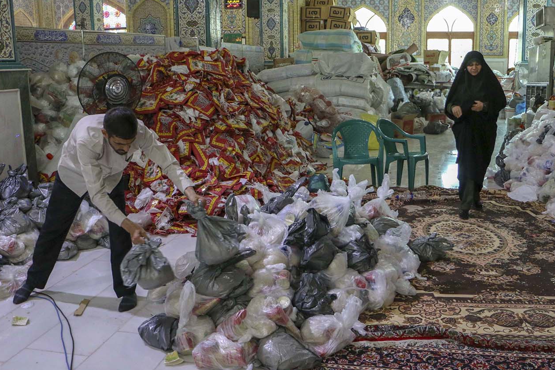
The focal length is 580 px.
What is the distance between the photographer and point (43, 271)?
3499mm

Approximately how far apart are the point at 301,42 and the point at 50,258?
9.43m

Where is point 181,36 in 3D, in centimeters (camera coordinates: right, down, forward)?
(-157, -244, 951)

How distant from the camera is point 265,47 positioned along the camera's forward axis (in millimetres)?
12602

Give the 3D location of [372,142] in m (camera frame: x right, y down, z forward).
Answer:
(1.50, -0.66, 9.10)

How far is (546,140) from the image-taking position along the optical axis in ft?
20.0

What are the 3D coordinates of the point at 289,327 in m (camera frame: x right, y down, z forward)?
(0.06, 0.69, 2.80)

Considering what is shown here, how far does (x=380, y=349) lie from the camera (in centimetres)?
283

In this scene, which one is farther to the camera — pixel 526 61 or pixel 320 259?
pixel 526 61

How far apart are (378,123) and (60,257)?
380 cm

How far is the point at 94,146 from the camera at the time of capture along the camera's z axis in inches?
115

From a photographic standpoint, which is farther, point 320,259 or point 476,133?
point 476,133

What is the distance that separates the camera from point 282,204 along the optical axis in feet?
12.8

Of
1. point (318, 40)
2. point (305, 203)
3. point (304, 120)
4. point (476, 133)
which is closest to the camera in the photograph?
point (305, 203)

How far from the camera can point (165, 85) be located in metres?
6.31

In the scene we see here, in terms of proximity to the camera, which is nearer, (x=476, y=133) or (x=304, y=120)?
(x=476, y=133)

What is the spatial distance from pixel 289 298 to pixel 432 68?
533 inches

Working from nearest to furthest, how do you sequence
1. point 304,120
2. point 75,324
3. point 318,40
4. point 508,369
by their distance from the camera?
point 508,369
point 75,324
point 304,120
point 318,40

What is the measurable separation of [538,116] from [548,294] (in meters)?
4.50

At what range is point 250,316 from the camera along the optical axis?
9.21 ft

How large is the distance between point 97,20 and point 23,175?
8603 millimetres

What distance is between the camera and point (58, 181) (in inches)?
129

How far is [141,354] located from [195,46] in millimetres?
7028
